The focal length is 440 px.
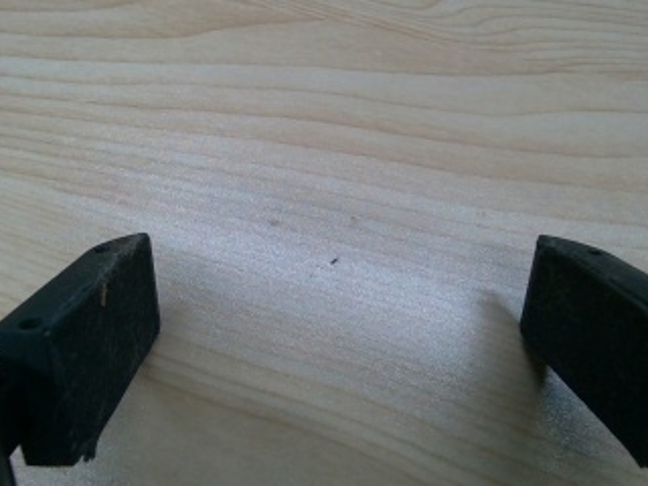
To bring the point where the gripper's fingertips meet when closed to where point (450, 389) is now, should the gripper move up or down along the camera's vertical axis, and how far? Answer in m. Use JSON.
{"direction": "down", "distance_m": 0.025}

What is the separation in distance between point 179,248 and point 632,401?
0.305ft

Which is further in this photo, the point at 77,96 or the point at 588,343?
the point at 77,96

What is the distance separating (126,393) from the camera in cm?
9.2

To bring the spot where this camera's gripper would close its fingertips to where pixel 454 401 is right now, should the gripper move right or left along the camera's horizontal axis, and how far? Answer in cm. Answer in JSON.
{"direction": "right", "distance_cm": 2.4}

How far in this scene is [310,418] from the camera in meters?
0.091

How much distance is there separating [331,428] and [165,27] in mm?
132

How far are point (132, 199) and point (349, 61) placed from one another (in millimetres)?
78

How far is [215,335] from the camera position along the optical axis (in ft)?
0.320

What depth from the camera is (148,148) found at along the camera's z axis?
4.71 inches

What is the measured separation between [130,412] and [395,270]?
0.218ft

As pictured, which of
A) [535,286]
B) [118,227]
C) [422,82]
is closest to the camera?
[535,286]

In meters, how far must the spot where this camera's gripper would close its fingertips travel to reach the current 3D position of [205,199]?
0.039

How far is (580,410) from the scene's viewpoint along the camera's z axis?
0.310 feet

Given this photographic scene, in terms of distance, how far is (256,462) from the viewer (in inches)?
3.41

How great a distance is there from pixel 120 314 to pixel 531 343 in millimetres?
84

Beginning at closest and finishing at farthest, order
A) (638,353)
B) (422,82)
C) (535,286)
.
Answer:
(638,353) → (535,286) → (422,82)

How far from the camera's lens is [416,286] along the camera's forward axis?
0.105 meters

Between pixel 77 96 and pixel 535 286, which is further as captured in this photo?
pixel 77 96

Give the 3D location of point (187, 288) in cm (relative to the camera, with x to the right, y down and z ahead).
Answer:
(-3.2, 1.1, 10.2)

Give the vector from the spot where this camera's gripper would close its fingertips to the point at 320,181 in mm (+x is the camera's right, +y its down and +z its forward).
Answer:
(-4, -23, 5)

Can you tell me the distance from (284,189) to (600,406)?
81 millimetres

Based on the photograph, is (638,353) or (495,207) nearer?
(638,353)

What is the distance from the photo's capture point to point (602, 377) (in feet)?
0.238

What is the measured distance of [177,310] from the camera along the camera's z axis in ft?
0.327

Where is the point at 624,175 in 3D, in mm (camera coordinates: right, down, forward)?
(82, -18, 123)

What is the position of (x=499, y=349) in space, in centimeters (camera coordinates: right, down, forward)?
(3.9, 2.4, 9.9)
